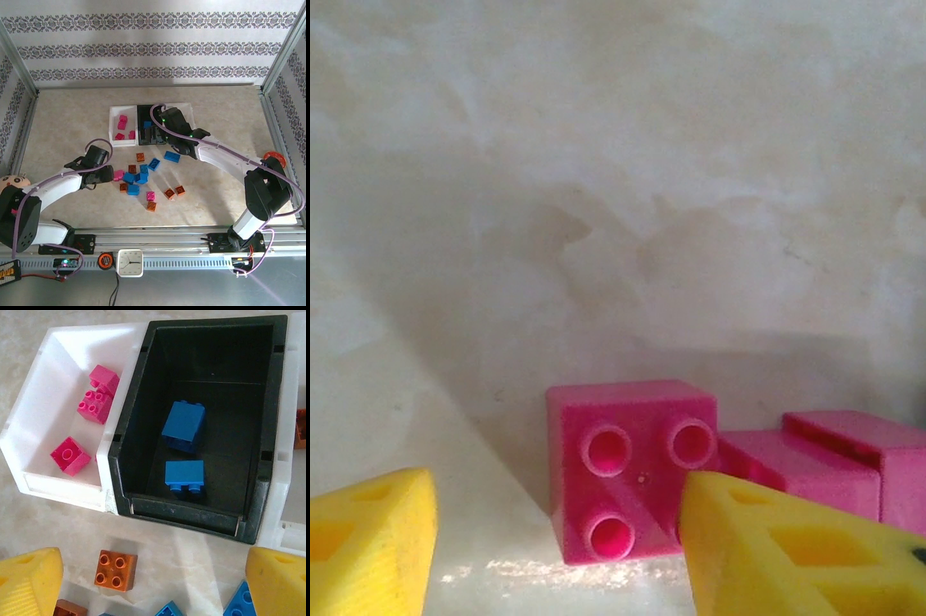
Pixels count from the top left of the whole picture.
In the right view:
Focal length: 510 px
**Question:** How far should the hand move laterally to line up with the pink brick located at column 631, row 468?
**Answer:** Right by 0.5 in.

